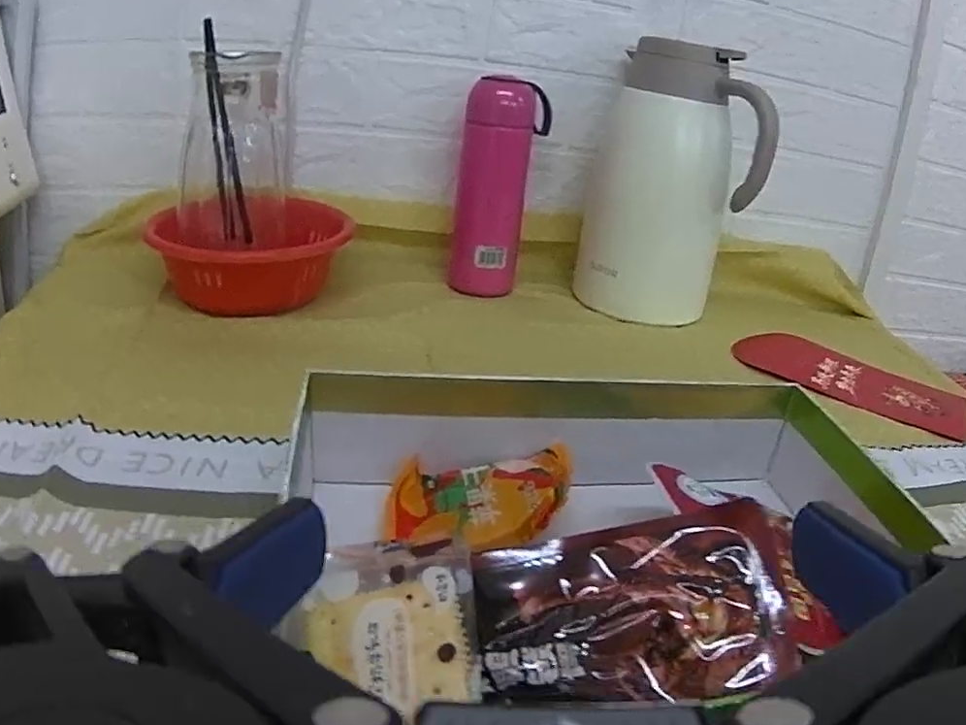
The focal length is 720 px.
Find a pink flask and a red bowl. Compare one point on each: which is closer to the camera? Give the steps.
Pink flask: at (498, 121), depth ≈ 62.1 cm
Red bowl: at (272, 279), depth ≈ 53.4 cm
Compare the depths: 53.4 < 62.1
Closer to the camera: red bowl
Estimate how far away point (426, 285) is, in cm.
67.5
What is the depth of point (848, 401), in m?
0.572
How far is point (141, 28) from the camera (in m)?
0.572
